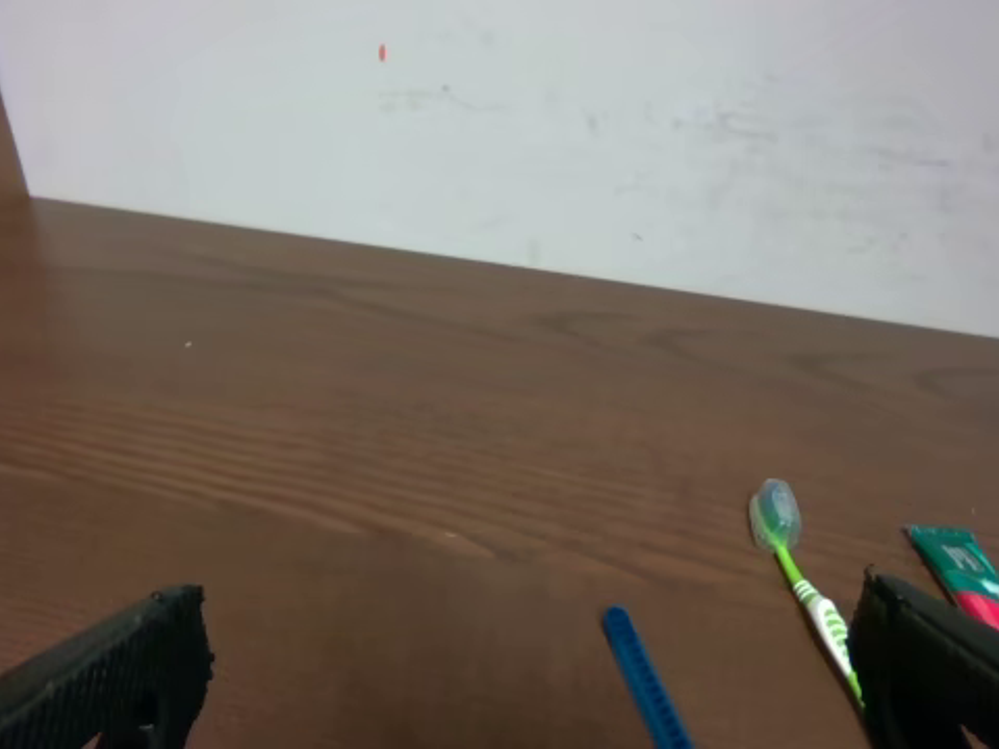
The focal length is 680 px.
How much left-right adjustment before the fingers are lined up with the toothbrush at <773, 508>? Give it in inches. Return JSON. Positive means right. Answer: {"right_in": 5.1}
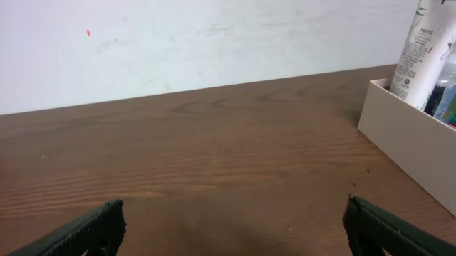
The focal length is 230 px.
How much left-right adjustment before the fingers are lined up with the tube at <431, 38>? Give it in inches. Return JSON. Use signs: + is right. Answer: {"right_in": 9.7}
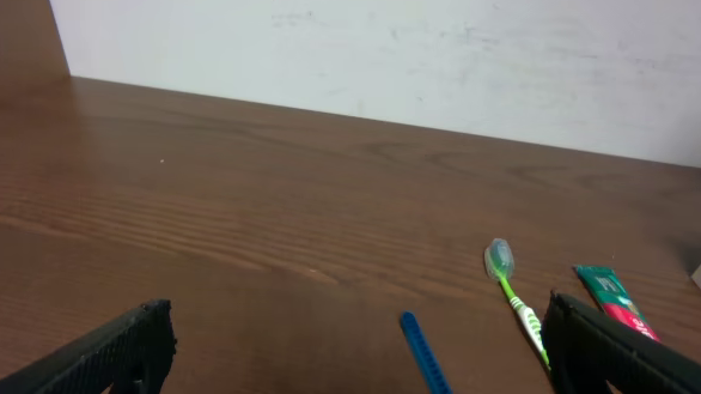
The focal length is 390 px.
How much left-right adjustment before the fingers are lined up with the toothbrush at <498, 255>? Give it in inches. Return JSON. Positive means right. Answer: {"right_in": 5.1}
